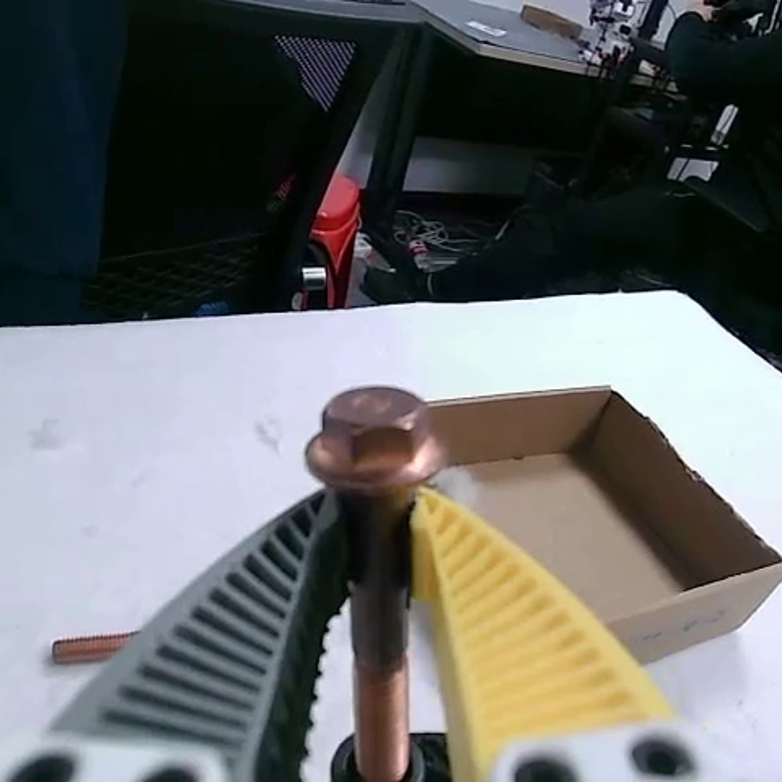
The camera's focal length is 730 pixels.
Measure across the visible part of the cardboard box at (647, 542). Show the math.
True span ≈ 17.1 cm
Endpoints: (483, 398), (739, 624)
Span in the image = √((739 − 483)² + (624 − 398)²) = 341 px
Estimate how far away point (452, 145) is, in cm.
206.9
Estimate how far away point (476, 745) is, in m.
0.08
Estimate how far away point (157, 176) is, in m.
0.55
